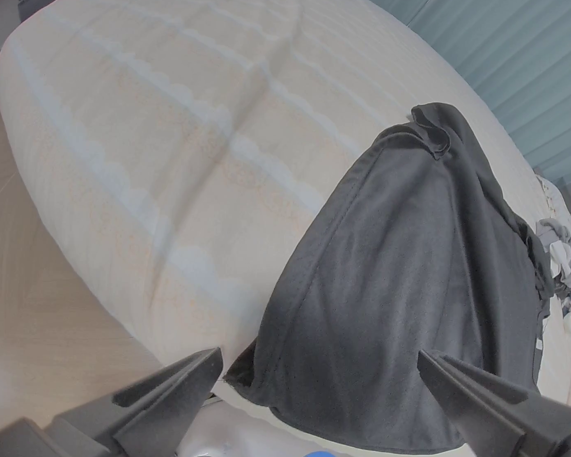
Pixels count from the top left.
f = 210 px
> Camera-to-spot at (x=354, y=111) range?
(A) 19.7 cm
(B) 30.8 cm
A
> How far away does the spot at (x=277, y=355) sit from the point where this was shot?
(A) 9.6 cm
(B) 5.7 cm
A
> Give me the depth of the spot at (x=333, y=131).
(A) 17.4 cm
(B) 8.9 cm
A
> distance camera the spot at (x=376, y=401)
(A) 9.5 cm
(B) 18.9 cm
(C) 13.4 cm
A
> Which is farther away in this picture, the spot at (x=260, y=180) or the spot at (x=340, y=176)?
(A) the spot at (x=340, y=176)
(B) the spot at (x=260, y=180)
A
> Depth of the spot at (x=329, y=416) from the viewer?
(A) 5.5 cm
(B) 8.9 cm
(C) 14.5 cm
B
